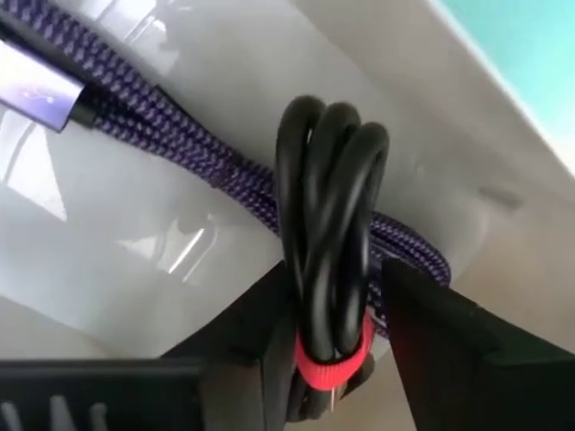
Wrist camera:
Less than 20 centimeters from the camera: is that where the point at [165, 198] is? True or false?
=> true
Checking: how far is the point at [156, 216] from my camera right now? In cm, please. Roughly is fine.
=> 12 centimeters
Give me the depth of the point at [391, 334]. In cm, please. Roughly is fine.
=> 9 centimeters
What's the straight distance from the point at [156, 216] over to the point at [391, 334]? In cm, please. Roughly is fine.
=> 7 centimeters
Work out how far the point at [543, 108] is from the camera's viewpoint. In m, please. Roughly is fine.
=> 0.12 meters
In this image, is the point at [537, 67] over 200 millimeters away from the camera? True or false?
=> false
